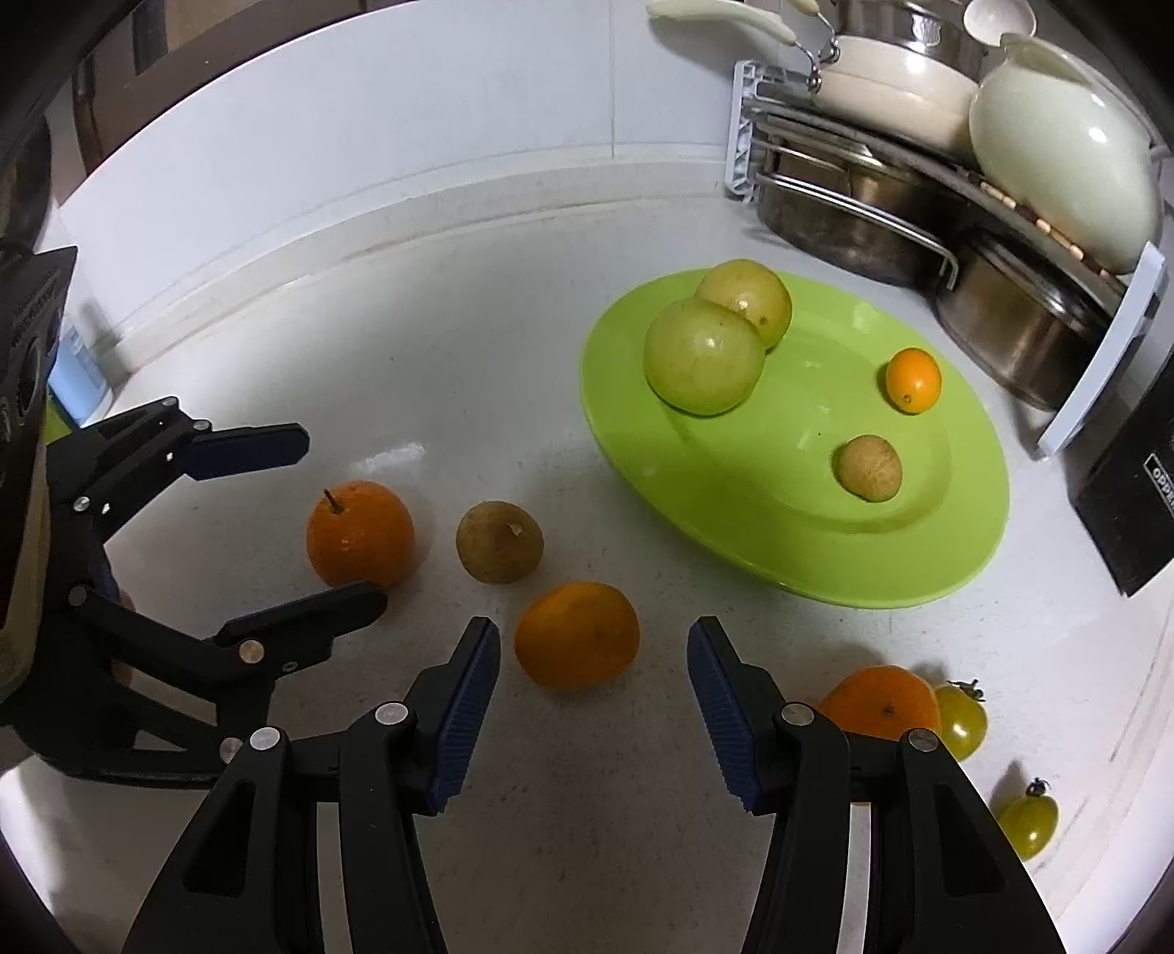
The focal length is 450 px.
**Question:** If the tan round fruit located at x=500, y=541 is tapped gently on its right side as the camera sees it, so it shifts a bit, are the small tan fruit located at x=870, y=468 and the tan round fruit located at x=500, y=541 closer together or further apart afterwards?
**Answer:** further apart

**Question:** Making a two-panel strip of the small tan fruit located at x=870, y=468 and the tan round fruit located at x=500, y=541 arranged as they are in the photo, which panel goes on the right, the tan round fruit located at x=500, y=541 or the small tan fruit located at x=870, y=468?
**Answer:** the small tan fruit

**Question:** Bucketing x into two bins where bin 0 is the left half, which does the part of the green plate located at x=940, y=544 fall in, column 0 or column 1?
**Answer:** column 1

